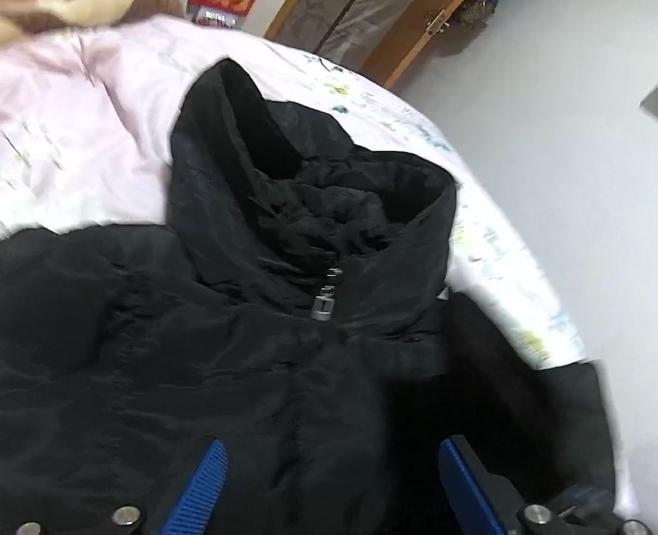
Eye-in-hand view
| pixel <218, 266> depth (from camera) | 241 millimeters |
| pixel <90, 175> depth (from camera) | 284 millimeters |
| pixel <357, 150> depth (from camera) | 417 millimeters |
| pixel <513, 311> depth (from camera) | 448 millimeters |
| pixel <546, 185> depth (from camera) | 1294 millimeters |
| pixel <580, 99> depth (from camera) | 1190 millimeters |
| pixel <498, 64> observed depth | 1643 millimeters |
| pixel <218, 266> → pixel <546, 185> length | 1464 millimeters |
